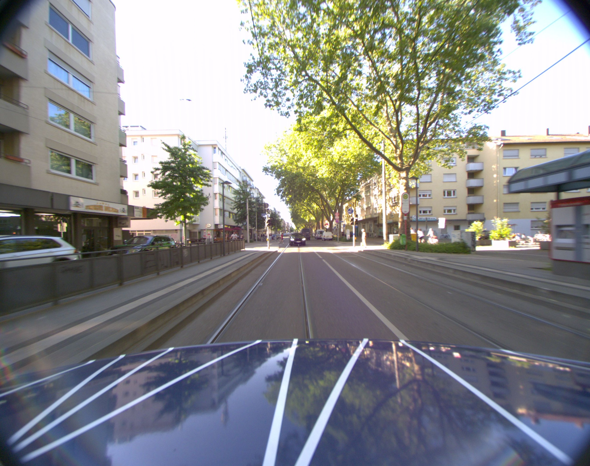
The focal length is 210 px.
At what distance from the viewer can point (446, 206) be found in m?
34.5

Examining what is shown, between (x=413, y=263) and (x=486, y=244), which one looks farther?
(x=486, y=244)

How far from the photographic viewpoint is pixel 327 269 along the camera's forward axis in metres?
9.47

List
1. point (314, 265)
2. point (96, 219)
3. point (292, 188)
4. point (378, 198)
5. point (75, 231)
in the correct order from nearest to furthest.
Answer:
point (314, 265)
point (75, 231)
point (96, 219)
point (292, 188)
point (378, 198)

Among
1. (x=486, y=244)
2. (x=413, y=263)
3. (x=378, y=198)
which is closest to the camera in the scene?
(x=413, y=263)

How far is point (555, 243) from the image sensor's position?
17.7 feet

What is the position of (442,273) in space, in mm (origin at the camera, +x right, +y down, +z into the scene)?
(5028, 1326, 7132)

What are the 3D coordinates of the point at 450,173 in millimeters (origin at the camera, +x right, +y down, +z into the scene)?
(25529, -10139, 34294)

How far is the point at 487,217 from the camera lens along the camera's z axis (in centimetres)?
3313

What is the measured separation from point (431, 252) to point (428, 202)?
26730mm

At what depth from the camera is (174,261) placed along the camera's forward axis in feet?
25.4

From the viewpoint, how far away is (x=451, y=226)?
1356 inches

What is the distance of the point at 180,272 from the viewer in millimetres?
7915

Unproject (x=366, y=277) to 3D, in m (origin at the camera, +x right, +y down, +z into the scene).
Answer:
(2.69, 1.61, 7.92)

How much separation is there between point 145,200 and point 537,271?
40302mm

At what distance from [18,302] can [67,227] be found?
1553 centimetres

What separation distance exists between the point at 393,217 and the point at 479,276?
37.3 metres

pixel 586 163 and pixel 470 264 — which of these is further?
pixel 470 264

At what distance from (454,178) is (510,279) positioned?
36.8 m

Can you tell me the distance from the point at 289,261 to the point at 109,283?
8713 millimetres

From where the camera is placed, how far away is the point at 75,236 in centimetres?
1259

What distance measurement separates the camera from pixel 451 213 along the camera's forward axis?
34.5 meters

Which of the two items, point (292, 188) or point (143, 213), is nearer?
point (143, 213)
